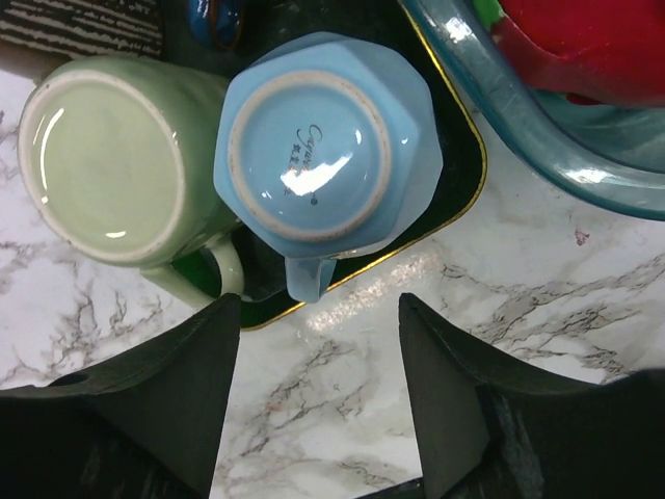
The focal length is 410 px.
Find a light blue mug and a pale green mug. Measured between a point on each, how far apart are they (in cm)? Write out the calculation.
Light blue mug: pixel (317, 146), depth ≈ 11.5 cm
Pale green mug: pixel (104, 172), depth ≈ 15.3 cm
Gap in the image plane ≈ 8.2 cm
Depth gap = 15.3 - 11.5 = 3.8 cm
Distance = √(gap in the image plane² + depth gap²) = √(8.2² + 3.8²) = 9.0 cm
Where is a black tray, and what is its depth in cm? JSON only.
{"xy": [460, 195], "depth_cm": 20.4}
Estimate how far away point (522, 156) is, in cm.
13.4
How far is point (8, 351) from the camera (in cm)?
31.6
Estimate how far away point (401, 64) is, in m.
0.122
